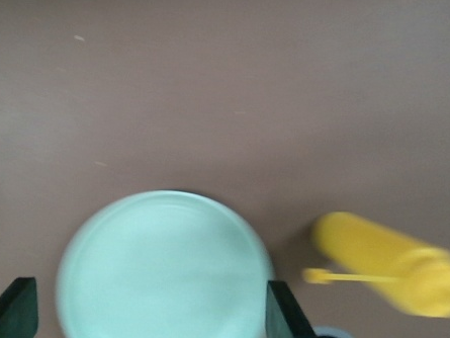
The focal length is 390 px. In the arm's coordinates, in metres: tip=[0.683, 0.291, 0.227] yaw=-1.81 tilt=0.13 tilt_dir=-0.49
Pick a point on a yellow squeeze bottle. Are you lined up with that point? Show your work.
Yellow squeeze bottle: at (420, 276)
Spot straight below the gripper: (160, 211)
Gap right in the picture ~ 0.173 m
Gap up in the picture ~ -0.028 m
Picture right, in the arm's axes = (cos(yaw), sin(yaw)) = (cos(-1.81), sin(-1.81)) = (-0.237, -0.972)
Picture up, in the arm's axes = (-sin(yaw), cos(yaw)) = (0.972, -0.237)
Move = gap right * picture right + gap up * picture up = 0.173 * (-0.237, -0.972) + (-0.028) * (0.972, -0.237) = (-0.068, -0.162) m
Goal = tip + move = (0.683, 0.291) + (-0.068, -0.162) = (0.615, 0.129) m
Distance to move = sqrt((-0.068)**2 + (-0.162)**2) = 0.176 m
Lined up (within 0.02 m)? 0.176 >= 0.02, so no
